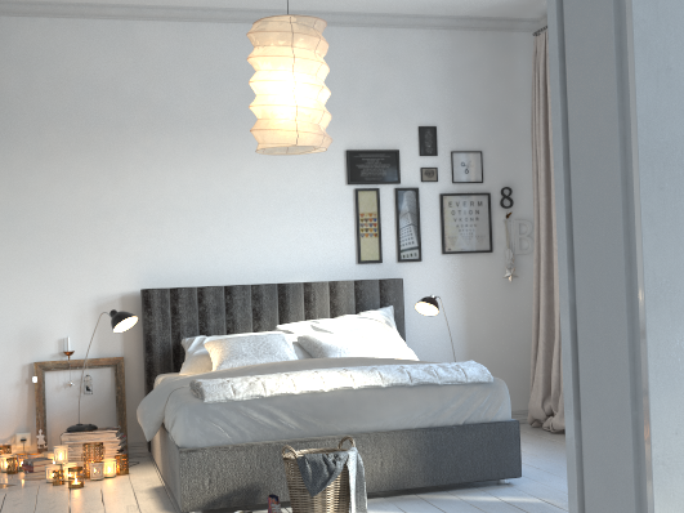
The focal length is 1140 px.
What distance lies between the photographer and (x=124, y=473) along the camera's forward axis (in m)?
6.60

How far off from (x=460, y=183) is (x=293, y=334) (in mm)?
1668

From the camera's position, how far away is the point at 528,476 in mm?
5787

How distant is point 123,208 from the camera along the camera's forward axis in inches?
289

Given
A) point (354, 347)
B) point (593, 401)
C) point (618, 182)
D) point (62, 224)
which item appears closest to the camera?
point (618, 182)

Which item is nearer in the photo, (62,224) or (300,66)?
(300,66)

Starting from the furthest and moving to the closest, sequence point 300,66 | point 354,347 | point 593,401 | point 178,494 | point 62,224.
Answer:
point 62,224, point 354,347, point 178,494, point 300,66, point 593,401

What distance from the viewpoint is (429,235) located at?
307 inches

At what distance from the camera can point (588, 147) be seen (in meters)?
2.17

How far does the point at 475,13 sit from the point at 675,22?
19.3 ft

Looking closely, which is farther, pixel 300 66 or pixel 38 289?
pixel 38 289

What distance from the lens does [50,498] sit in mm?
5988

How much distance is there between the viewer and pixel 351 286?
295 inches

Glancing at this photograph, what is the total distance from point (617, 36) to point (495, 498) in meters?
3.57

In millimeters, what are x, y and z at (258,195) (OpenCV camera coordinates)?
(-540, -398, 7544)

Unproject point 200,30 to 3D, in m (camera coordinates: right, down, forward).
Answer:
(-0.90, -1.45, 7.49)

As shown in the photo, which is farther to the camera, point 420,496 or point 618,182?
point 420,496

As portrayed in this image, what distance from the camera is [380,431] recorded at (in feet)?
17.8

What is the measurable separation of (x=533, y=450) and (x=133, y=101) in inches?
131

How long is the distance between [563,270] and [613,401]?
1.06 ft

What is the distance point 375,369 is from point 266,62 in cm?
170

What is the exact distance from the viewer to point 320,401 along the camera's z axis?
5355 millimetres

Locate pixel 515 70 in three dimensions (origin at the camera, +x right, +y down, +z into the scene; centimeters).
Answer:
(122, -131, 797)
